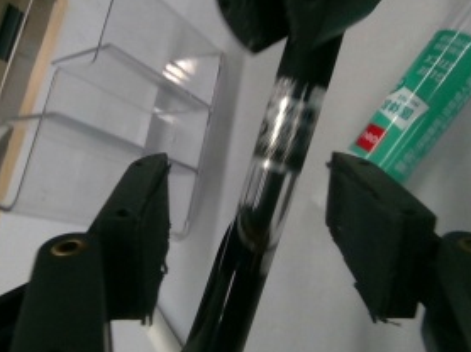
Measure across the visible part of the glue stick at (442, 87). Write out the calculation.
True size ≈ 2.3 cm
Edges: (413, 64), (463, 105)
Apparent size = sqrt((463 - 413)^2 + (105 - 64)^2) = 65 px
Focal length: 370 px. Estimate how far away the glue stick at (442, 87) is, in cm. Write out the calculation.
Depth = focal length * true size / apparent size = 370 * 2.3 / 65 = 13.1 cm
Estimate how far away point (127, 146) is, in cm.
18.3
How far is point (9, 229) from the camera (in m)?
0.36
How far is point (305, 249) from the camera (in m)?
0.17
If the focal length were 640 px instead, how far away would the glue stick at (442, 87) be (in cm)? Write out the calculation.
Depth = focal length * true size / apparent size = 640 * 2.3 / 65 = 22.6 cm
